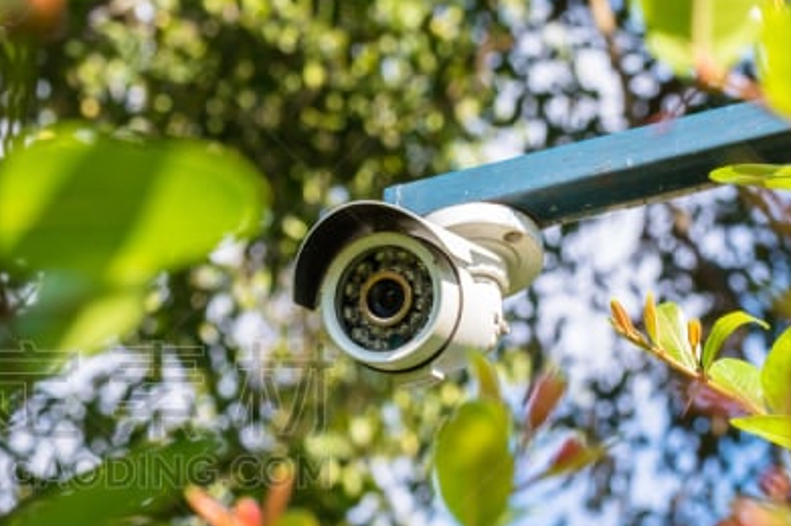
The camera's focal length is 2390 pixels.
Figure out whether the green leaf @ [118, 205] or pixel [466, 237] is nearer the camera. Reply in plain English. I'd say the green leaf @ [118, 205].
Camera-to-camera lens @ [387, 298] range? Give it in mm. Reply in plain English. Its depth is about 1221mm.
Find the depth of the security camera @ [415, 282]. Give it in mm. Reply in plain English. 1188mm or so.
Could you estimate how far pixel [636, 162] is from the camera? Give it in mm. Reply in plain English. The depth is 926mm.
Depth reading at pixel [110, 496]? Give it in mm. Reply in plain English. 499mm from the camera.
What's the camera's distance to pixel [488, 259]? Give it in mm. Reply in plain English. 1163mm.
